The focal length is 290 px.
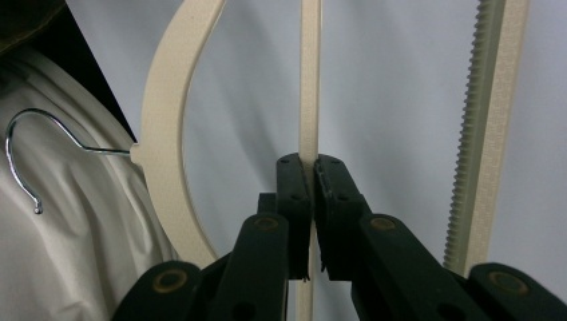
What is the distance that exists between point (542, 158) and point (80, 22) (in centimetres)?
29.1

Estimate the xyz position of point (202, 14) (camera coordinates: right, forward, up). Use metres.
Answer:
(-0.023, 0.083, 0.042)

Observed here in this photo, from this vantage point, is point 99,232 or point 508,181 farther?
point 99,232

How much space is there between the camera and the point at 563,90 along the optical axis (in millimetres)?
140

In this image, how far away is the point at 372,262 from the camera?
0.060 m

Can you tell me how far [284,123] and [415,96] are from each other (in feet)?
0.243

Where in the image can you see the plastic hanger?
[309, 80]

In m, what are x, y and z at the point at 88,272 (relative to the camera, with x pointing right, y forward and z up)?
(-0.137, 0.203, -0.079)

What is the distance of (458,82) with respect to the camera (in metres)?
0.150

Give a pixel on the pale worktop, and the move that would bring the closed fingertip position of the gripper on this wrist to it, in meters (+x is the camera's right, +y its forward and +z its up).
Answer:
[395, 87], offset (0.052, 0.045, 0.046)

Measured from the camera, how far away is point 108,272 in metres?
0.224

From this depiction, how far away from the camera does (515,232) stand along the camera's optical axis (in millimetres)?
153

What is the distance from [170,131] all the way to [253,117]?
0.089 m

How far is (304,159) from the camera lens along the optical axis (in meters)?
0.088

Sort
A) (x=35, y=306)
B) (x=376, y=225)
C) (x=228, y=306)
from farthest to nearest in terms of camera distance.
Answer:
(x=35, y=306), (x=376, y=225), (x=228, y=306)

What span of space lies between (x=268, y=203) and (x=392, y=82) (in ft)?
0.371

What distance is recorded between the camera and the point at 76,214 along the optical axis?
20.8 centimetres

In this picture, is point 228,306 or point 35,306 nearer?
point 228,306

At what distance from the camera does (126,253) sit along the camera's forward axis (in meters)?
0.234
